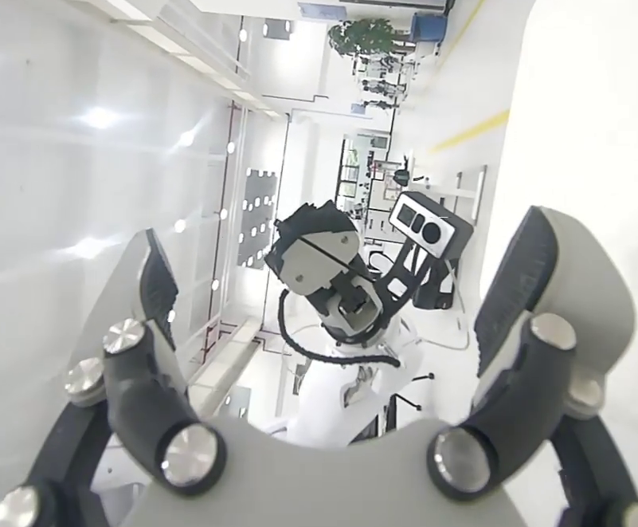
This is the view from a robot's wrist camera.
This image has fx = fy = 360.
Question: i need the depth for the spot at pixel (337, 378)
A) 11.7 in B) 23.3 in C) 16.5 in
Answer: C

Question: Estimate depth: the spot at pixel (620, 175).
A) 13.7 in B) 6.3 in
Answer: A

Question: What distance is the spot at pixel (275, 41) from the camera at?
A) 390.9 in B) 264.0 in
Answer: B

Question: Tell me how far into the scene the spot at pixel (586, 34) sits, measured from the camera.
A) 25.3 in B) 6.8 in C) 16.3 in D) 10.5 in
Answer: C

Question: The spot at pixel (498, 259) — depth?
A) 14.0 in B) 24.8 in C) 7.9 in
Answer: B

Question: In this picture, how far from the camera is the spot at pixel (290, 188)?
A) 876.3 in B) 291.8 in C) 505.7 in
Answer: B

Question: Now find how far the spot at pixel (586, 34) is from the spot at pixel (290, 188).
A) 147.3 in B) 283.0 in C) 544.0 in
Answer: B

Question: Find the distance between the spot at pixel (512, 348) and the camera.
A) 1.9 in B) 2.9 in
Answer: B

